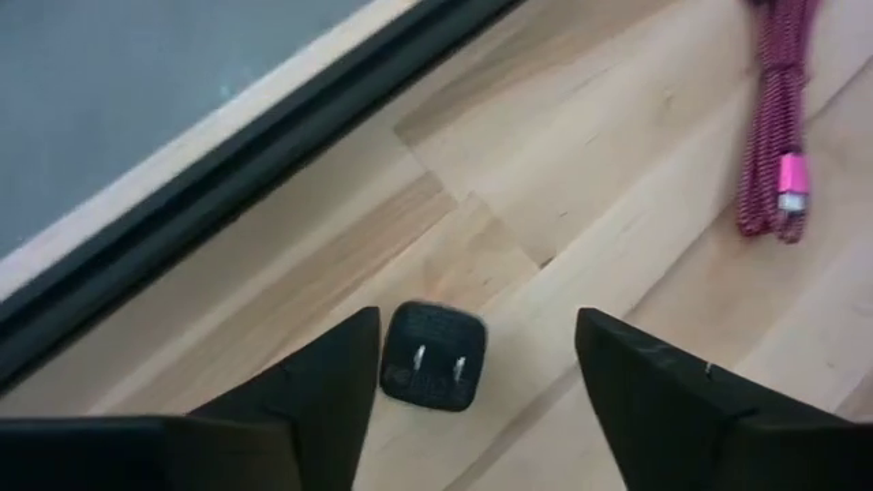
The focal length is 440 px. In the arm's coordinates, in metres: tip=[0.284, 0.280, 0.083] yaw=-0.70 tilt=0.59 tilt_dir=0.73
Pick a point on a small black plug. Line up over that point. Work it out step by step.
Small black plug: pixel (433, 356)
Spot straight below the gripper: (464, 333)
Error right in the picture: about -0.010 m
Error up in the picture: about -0.007 m
Picture right, in the arm's axes = (cos(yaw), sin(yaw)) = (cos(-0.70), sin(-0.70)) = (0.765, -0.644)
Picture up, in the arm's axes = (-sin(yaw), cos(yaw)) = (0.644, 0.765)
Move = error right * picture right + error up * picture up = -0.010 * (0.765, -0.644) + (-0.007) * (0.644, 0.765) = (-0.012, 0.001) m
Target = tip + move = (0.284, 0.280) + (-0.012, 0.001) = (0.272, 0.281) m
Distance to move = sqrt((-0.012)^2 + 0.001^2) = 0.012 m
Lined up already (within 0.02 m)? 0.012 < 0.02, so yes
